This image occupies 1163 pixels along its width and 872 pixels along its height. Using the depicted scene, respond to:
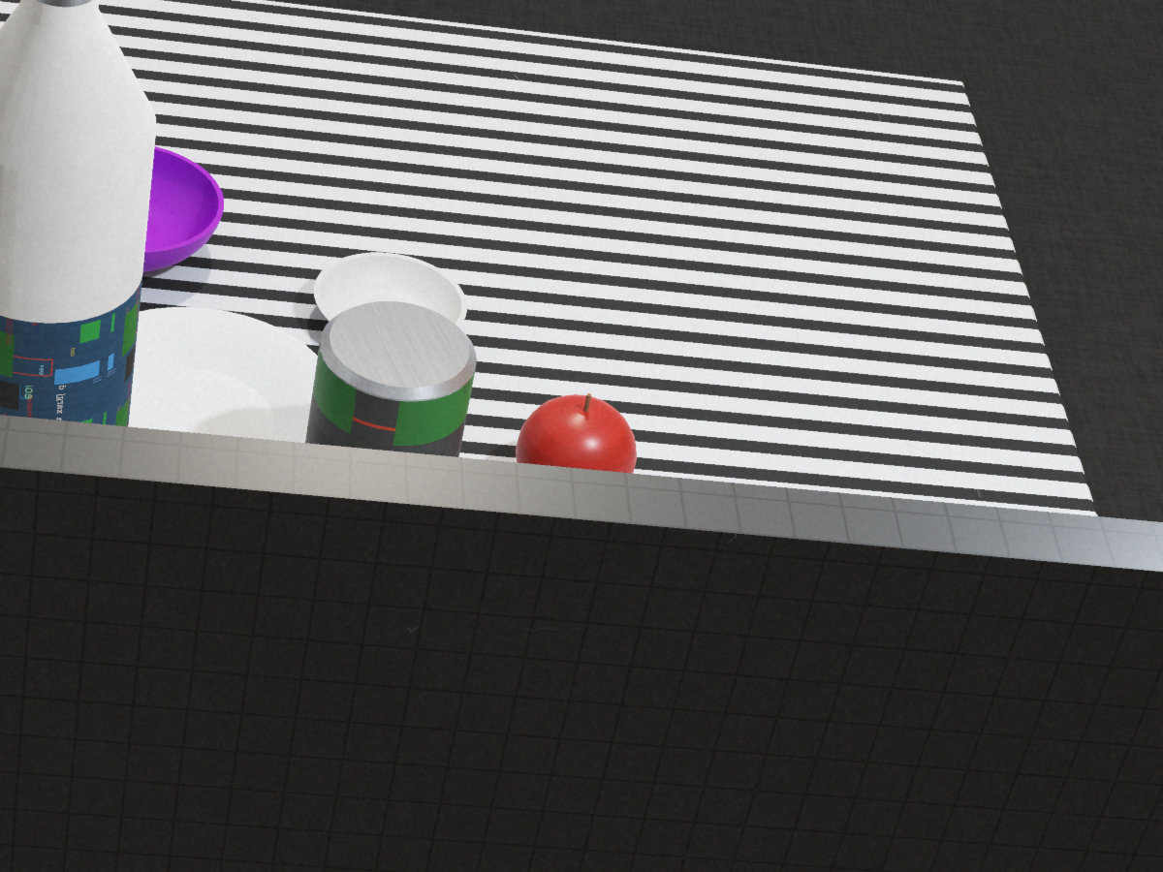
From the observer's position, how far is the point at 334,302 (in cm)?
151.9

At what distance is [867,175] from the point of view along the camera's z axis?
1.723 m

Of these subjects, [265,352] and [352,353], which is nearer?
[352,353]

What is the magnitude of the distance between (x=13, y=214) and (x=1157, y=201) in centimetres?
233.4

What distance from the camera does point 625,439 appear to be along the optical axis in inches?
55.33

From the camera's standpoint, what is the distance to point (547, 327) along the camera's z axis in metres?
1.547

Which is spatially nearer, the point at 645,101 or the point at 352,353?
the point at 352,353

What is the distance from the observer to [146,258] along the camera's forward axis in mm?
1487

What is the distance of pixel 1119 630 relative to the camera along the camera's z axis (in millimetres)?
746

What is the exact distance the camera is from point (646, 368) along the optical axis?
1.533 metres

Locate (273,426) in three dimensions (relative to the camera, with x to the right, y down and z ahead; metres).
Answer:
(-0.155, -0.005, 1.434)

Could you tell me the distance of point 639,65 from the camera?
1.778m

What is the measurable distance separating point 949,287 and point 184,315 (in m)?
0.454

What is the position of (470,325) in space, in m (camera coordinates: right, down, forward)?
(-0.060, -0.060, 1.536)

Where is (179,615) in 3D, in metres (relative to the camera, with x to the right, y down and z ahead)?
(-0.102, 0.046, 0.721)

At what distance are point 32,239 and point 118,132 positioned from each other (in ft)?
0.193

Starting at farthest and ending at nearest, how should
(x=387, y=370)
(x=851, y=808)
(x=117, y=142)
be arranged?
(x=387, y=370) > (x=117, y=142) > (x=851, y=808)

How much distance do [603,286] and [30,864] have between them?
33.47 inches

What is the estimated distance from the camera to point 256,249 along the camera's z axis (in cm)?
155.6

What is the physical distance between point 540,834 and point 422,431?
55.4 centimetres

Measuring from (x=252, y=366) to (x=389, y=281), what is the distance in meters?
0.114

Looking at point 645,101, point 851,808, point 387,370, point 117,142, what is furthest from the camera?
point 645,101
